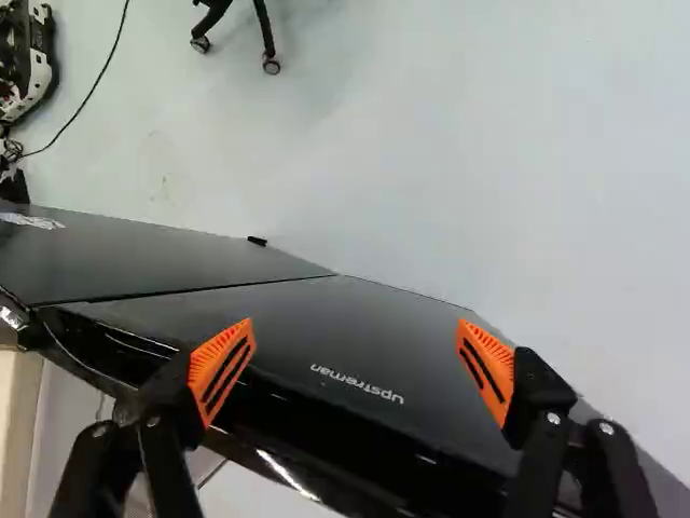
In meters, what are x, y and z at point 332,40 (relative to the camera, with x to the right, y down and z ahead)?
(-0.087, -0.875, 0.972)

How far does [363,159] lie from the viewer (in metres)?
0.94

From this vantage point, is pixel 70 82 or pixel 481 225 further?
pixel 70 82

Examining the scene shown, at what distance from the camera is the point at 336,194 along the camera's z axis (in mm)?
965

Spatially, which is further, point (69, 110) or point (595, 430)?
point (69, 110)

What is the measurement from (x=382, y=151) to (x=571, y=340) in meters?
0.87

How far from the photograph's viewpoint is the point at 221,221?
1.09 m

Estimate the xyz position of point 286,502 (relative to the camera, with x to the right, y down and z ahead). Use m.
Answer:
(-0.275, 0.925, 1.006)

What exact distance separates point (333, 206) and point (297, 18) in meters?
0.78

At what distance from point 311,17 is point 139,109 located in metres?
0.91

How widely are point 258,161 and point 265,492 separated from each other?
134.7 cm

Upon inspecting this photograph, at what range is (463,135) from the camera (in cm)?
86.0

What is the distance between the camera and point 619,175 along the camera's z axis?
2.472 feet

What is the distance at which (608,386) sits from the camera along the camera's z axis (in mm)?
758

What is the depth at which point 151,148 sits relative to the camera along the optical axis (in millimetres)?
1182

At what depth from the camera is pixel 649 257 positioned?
0.73 m

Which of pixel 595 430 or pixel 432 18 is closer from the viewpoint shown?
pixel 595 430

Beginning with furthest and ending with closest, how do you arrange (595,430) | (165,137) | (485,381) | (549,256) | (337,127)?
(165,137) > (337,127) > (549,256) > (485,381) > (595,430)

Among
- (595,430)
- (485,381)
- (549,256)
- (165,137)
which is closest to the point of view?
(595,430)

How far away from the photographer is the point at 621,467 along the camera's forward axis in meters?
0.08

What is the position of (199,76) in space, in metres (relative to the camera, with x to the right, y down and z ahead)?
(-0.687, -0.855, 1.119)

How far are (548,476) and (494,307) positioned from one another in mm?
847

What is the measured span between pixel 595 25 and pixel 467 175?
604 mm
